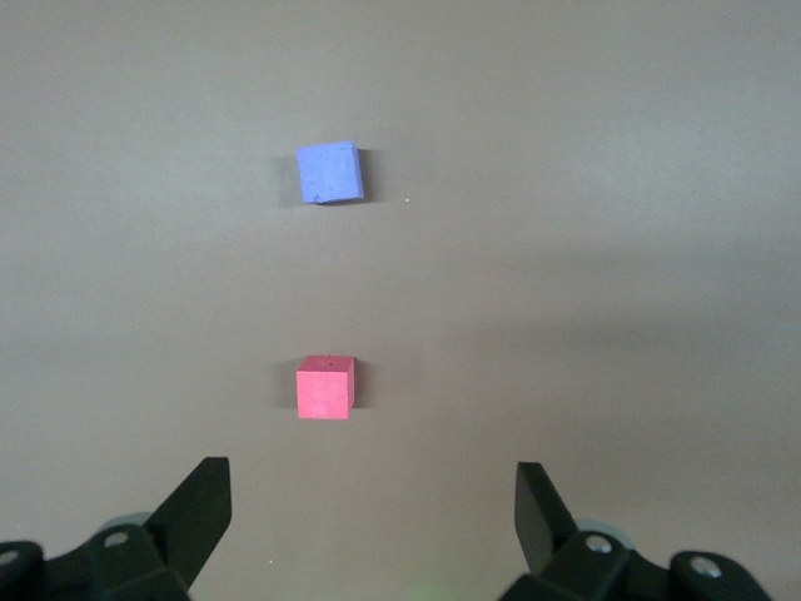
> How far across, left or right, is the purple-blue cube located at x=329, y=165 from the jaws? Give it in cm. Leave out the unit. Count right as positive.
-7
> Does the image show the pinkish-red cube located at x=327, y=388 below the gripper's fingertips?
no
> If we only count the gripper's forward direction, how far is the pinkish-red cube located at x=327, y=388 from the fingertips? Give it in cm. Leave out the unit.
40
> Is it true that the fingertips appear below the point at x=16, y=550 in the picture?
no
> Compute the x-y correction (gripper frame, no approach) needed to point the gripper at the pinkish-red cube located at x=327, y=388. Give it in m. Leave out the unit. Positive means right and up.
-0.08, -0.07
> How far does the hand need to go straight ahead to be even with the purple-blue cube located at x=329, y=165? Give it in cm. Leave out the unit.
37
